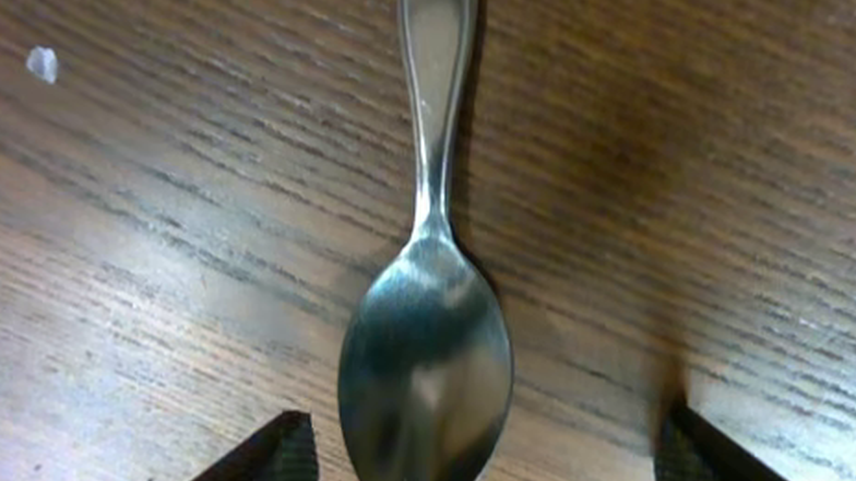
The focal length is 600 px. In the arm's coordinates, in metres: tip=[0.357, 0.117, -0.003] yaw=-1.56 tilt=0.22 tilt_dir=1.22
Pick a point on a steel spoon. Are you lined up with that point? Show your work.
Steel spoon: pixel (425, 373)
Going straight down, the gripper lands at: (484, 441)
Error right in the picture ≈ -0.009 m
Error up in the picture ≈ 0.012 m
Picture right, in the arm's axes = (cos(yaw), sin(yaw)) = (cos(-1.56), sin(-1.56)) = (0.011, -1.000)
Picture up, in the arm's axes = (-sin(yaw), cos(yaw)) = (1.000, 0.011)
Move = error right × picture right + error up × picture up = -0.009 × (0.011, -1.000) + 0.012 × (1.000, 0.011) = (0.012, 0.009) m
Target = tip + move = (0.357, 0.117) + (0.012, 0.009) = (0.369, 0.126) m
Length of the move = √(0.012² + 0.009²) = 0.015 m
Lined up (within 0.02 m)? 0.015 < 0.02, so yes
